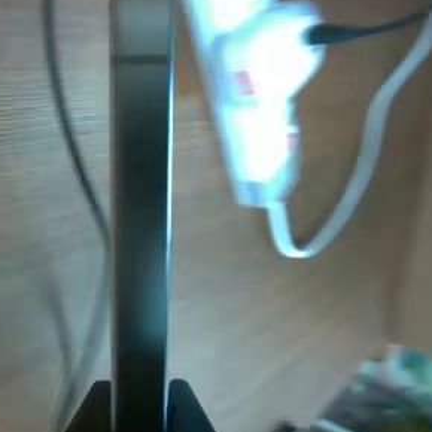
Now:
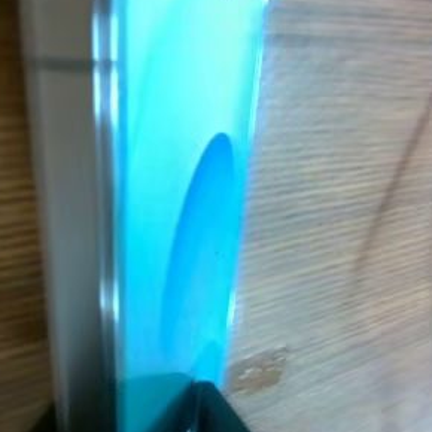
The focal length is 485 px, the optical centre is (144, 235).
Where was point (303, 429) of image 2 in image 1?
[14, 302]
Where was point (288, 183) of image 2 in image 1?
out of view
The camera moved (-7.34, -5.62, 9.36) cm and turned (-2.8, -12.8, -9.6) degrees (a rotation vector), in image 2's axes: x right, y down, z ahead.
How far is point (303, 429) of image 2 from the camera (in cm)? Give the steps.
Same point in image 1: (14, 302)
Lens distortion: small
Without the rotation = (14, 302) rotated by (2.8, 12.8, 9.6) degrees = (118, 263)
Disparity in x = 118 - 303 = -185 px
Pixels from centre = 118 - 144 = -26 px
Depth = (focal length * move right - pixels from centre * move ahead) / disparity = (485 * (-7.34) - (-26) * 9.36) / (-185) = (-3559.9 - (-243.36)) / (-185) = -3316.54 / (-185) = 17.9 cm
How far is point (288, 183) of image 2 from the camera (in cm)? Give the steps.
Same point in image 1: out of view, so can't triangulate
Depth by eye: about 12.2 cm
